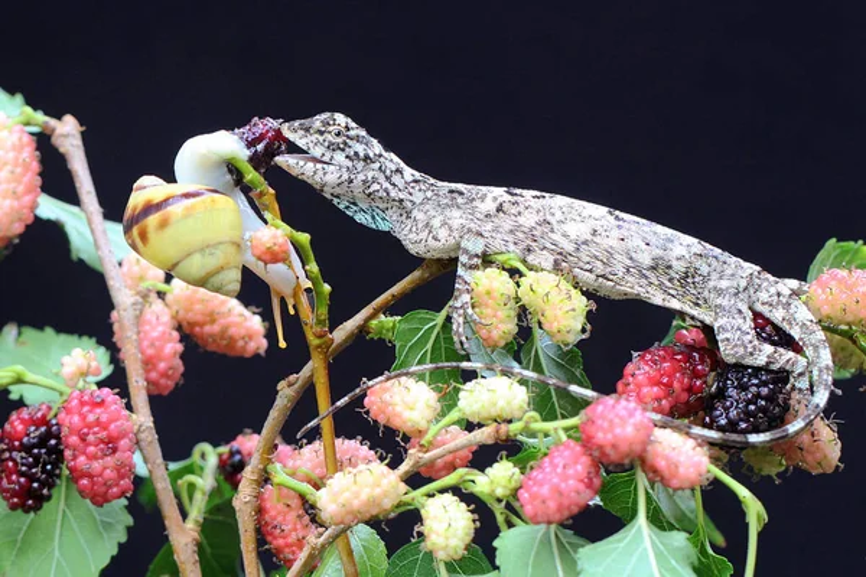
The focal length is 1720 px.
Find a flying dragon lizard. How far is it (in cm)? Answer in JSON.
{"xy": [566, 251], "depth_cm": 32.8}
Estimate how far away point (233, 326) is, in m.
0.36
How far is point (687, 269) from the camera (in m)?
0.34
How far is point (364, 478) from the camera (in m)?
0.27
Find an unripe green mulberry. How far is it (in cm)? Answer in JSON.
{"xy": [494, 307], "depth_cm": 30.0}
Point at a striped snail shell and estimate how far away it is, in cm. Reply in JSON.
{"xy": [186, 232], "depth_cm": 28.9}
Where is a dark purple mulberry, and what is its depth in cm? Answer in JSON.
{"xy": [748, 400], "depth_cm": 29.7}
